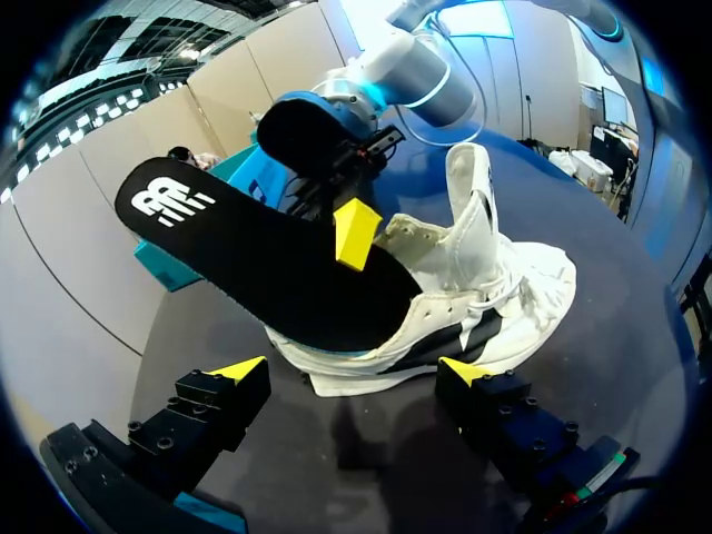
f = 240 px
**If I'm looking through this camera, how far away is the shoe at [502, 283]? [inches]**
That's 5.2 in.

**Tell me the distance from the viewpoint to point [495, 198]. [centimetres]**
Looks like 31.9 cm.

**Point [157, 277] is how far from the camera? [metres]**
About 0.400 m from the camera.

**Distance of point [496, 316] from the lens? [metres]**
It's 0.145 m away.

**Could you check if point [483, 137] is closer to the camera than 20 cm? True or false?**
false

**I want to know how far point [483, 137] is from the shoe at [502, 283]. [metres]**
Roughly 0.580 m in a straight line.

